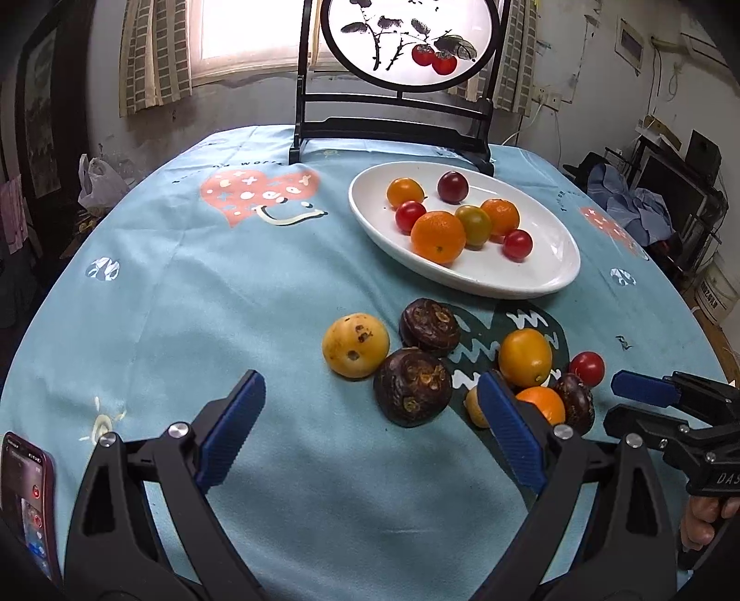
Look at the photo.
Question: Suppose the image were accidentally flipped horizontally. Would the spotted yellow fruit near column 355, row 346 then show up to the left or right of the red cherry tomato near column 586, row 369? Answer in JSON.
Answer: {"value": "right"}

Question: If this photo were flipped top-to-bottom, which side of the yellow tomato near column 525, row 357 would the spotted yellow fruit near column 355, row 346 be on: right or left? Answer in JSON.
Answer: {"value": "left"}

